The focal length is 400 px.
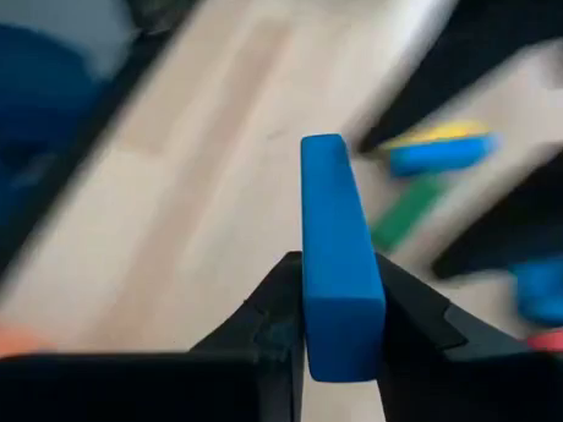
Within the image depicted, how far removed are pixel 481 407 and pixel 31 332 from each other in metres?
0.274

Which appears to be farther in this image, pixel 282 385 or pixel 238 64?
pixel 238 64

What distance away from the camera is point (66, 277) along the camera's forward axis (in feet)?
0.866

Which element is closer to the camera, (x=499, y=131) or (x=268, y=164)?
(x=268, y=164)

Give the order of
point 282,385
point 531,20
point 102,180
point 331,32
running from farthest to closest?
point 331,32, point 102,180, point 531,20, point 282,385

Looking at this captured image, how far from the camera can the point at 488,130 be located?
347mm

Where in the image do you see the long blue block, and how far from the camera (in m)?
(340,252), 0.082 m

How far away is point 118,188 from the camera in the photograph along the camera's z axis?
0.295 metres

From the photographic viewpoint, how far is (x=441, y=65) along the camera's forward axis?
0.321 feet

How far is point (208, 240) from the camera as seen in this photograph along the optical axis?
0.283m

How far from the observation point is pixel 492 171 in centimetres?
32.8

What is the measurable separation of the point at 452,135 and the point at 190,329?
9.55 inches

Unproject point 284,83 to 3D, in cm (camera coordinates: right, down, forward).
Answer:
(0.3, -11.3, 35.2)

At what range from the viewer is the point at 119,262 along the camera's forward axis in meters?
0.271

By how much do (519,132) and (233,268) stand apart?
281 mm

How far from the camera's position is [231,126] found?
32.7 centimetres

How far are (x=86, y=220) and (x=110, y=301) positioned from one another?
6.3 cm

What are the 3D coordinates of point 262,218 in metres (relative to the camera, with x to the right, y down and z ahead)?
(-0.014, 0.005, 0.293)
